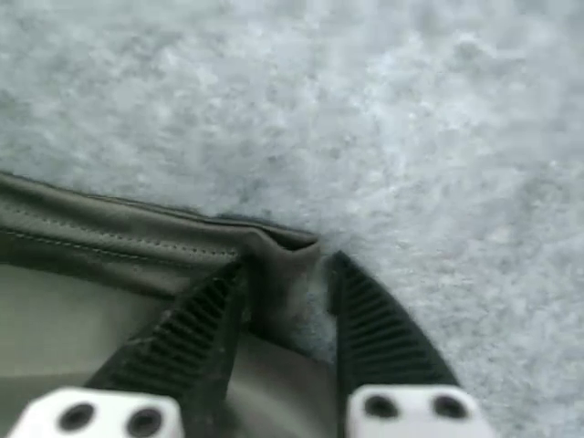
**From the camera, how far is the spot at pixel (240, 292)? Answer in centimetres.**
11.7 cm

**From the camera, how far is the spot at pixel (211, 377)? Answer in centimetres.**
9.0 cm

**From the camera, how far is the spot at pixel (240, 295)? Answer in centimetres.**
11.7 cm

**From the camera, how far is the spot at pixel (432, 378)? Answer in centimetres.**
8.4 cm

